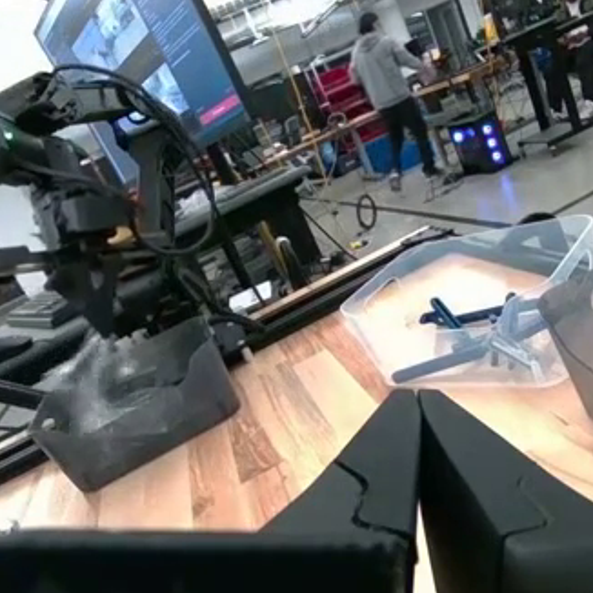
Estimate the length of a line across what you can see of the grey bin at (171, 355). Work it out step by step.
True size: about 18.0 cm
Edge pixels: (47, 454), (220, 360)
Size in the image = sqrt((220 - 47)^2 + (454 - 360)^2) = 197 px
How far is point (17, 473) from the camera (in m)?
0.715
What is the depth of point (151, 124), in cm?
80.3
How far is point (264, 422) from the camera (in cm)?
56.8
